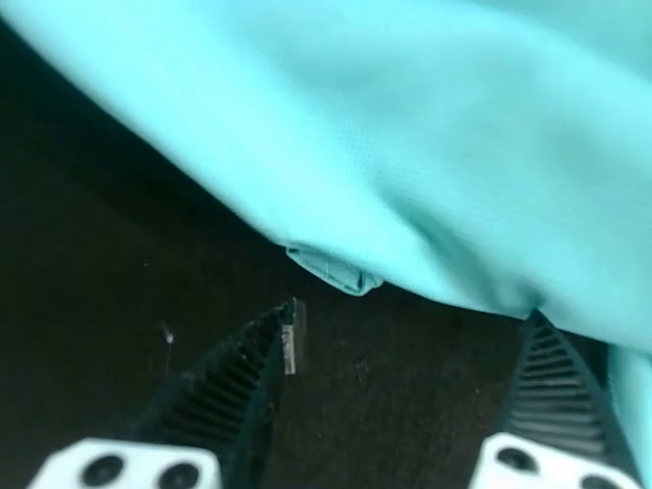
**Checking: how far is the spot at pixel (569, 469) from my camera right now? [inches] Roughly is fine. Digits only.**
3

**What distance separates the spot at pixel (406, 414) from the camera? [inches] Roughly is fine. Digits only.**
7

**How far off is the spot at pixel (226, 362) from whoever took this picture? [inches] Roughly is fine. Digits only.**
4

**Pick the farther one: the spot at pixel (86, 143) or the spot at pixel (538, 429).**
spot at pixel (86, 143)

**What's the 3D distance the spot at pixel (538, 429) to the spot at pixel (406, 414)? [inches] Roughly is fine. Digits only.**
4

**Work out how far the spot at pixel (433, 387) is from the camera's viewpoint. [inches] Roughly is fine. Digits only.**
7

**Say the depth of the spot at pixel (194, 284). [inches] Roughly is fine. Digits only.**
6

